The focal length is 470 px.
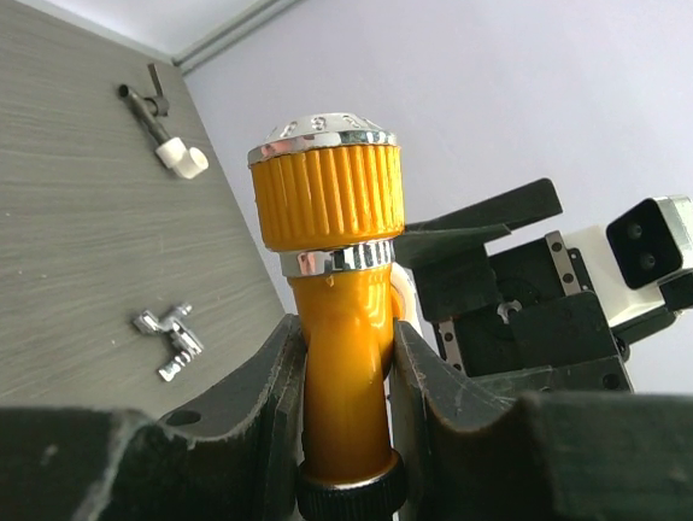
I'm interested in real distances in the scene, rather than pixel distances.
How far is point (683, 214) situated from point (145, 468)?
284 millimetres

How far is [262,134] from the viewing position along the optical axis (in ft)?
2.824

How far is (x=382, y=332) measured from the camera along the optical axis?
0.384 feet

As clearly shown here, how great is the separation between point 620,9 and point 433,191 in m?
0.377

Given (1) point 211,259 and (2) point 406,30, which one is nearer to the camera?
(1) point 211,259

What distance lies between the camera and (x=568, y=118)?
71.5 centimetres

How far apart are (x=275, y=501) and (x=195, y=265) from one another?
2.034 ft

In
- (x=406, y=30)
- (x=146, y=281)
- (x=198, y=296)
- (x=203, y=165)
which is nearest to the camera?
(x=146, y=281)

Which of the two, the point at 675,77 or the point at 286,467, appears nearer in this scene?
the point at 286,467

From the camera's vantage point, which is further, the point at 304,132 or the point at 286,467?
the point at 304,132

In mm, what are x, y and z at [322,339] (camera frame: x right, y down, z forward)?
(-6, 19, 113)

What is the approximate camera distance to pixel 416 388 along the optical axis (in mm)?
87

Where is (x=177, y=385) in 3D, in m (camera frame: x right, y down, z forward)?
(-0.192, 0.142, 0.541)

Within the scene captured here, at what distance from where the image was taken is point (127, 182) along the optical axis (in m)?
0.601

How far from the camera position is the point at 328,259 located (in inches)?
4.40

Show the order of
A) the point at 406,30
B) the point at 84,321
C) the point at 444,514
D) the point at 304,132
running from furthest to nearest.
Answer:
the point at 406,30 → the point at 84,321 → the point at 304,132 → the point at 444,514

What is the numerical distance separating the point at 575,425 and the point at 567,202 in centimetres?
77.6

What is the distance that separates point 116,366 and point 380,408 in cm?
44.3

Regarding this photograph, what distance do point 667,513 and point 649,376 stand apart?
85.0 centimetres

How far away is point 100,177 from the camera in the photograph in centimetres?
56.4

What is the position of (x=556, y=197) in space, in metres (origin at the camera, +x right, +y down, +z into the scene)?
(0.122, -0.037, 0.270)

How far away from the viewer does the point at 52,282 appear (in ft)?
1.483

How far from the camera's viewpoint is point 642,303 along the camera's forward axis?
0.261 meters
